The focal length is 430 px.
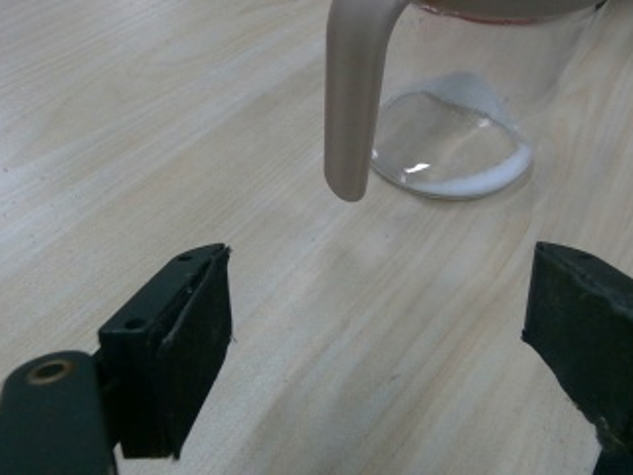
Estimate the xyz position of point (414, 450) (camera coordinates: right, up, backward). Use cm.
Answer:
(2.8, -6.1, -12.1)

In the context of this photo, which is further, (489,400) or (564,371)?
(489,400)

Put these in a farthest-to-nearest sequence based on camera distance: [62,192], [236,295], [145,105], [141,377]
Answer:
[145,105] > [62,192] > [236,295] > [141,377]

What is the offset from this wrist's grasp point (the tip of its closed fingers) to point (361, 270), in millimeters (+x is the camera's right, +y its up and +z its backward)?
(-1, -4, -45)

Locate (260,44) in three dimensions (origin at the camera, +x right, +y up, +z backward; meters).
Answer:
(-0.032, 0.110, -0.248)

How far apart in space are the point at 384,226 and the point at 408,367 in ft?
0.186

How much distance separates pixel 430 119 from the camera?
20.0 cm

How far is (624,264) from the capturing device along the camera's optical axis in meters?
0.154

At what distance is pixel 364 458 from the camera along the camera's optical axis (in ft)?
0.395

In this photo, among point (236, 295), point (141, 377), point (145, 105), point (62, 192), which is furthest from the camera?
point (145, 105)

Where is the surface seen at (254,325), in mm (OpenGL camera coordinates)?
(-21, -30, -146)

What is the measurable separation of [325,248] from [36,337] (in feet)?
0.331

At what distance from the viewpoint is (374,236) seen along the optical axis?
166mm

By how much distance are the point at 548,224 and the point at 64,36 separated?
0.278 m

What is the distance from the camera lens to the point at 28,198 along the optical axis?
18.3 cm

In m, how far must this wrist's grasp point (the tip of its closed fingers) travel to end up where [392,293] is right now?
0.041

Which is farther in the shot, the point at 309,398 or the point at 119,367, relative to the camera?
the point at 309,398

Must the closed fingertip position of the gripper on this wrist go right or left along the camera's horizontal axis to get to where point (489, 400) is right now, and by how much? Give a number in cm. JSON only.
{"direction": "right", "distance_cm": 3.5}

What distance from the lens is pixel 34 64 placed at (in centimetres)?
24.1

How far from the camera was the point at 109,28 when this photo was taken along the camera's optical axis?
0.262m

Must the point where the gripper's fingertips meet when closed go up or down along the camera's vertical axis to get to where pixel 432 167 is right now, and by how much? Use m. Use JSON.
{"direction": "up", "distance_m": 0.038}

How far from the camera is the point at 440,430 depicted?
4.86 inches

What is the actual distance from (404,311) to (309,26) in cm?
19.3

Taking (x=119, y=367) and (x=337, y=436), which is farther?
(x=337, y=436)

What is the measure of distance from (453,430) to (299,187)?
0.109m

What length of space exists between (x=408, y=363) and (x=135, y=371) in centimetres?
9.2

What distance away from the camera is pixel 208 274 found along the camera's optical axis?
0.288 ft
